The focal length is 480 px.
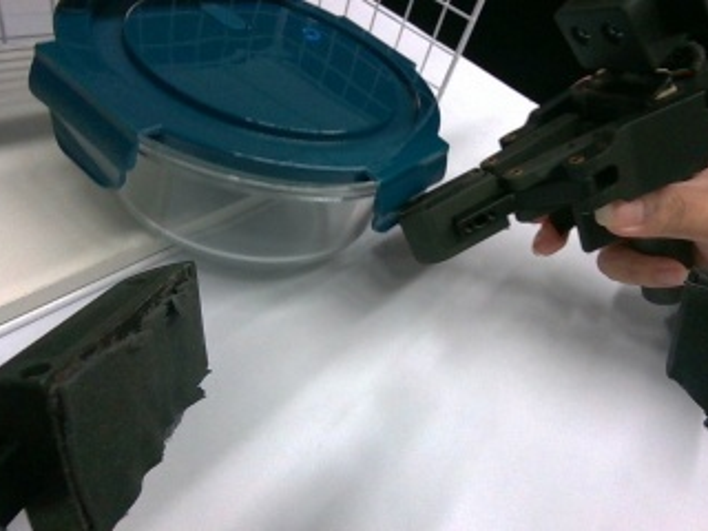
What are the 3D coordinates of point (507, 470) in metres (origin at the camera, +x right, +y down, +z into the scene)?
(0.064, 0.085, 0.194)

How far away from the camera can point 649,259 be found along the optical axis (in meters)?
0.22

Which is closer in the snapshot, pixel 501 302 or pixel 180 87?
pixel 180 87

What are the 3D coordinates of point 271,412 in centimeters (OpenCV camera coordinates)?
(-3.1, 5.5, 18.3)

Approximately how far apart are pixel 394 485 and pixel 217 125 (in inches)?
5.67

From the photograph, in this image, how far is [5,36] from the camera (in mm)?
270

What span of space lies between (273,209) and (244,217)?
0.01 m

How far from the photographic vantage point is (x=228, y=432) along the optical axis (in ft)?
0.57

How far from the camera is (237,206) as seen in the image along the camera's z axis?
17.1 centimetres

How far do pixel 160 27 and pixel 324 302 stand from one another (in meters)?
0.13

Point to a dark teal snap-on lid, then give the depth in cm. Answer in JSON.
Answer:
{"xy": [244, 85], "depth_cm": 19.3}

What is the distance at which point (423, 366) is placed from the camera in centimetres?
21.8

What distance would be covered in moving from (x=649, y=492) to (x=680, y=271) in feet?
0.34

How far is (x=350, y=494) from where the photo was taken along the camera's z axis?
0.559ft

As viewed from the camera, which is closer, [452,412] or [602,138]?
[602,138]

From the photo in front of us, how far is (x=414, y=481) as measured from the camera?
18.0cm

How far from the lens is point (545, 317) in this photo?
26.5cm

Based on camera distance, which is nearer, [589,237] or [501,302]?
[589,237]
